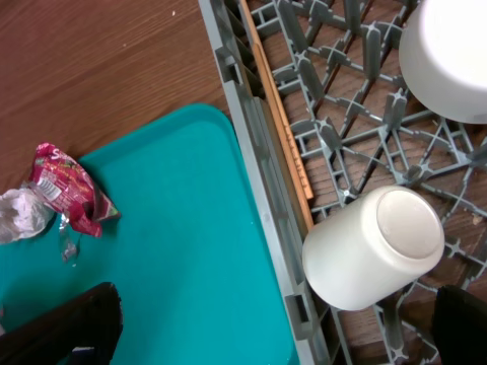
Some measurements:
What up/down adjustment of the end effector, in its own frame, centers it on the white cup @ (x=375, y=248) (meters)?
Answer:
The up/down move of the end effector in its own frame that lines it up with the white cup @ (x=375, y=248) is 0.043 meters down.
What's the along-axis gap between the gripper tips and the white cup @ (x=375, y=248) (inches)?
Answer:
It's 3.3 inches.
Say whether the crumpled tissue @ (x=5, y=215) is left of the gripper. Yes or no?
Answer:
yes
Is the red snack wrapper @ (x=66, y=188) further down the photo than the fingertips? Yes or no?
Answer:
No.
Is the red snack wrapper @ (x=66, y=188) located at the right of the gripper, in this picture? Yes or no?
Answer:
no
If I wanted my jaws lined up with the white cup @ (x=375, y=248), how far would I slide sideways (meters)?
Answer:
0.057 meters to the right, roughly.
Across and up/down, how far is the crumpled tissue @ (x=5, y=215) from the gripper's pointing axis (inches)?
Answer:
The sideways and vertical offset from the gripper's axis to the crumpled tissue @ (x=5, y=215) is 12.6 inches to the left and 4.9 inches down.
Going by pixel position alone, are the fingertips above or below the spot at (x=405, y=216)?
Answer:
The fingertips appear below the spot at (x=405, y=216) in the frame.
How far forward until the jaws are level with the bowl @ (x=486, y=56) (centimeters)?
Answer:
Approximately 14.8 centimeters.
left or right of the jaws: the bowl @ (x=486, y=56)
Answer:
Pretty sure it's right.
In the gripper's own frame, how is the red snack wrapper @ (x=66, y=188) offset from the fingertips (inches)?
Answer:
Go 9.6 inches to the left, 3.6 inches down and 10.5 inches forward.
